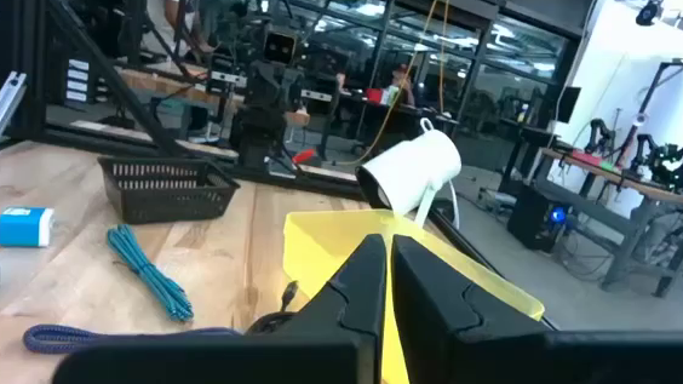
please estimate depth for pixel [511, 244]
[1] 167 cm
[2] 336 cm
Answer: [2] 336 cm
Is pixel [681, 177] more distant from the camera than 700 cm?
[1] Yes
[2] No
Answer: [2] No
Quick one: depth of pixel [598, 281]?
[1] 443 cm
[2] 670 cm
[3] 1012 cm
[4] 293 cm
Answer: [4] 293 cm
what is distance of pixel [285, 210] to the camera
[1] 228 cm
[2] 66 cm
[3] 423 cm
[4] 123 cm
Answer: [2] 66 cm
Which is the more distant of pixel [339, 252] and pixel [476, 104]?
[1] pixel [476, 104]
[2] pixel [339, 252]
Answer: [1] pixel [476, 104]
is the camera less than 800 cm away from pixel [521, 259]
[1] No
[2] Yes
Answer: [2] Yes
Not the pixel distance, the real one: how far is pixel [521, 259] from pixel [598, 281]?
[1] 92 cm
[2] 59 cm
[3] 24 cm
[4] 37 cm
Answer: [2] 59 cm
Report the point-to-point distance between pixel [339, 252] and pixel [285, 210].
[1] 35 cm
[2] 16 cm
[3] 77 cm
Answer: [2] 16 cm
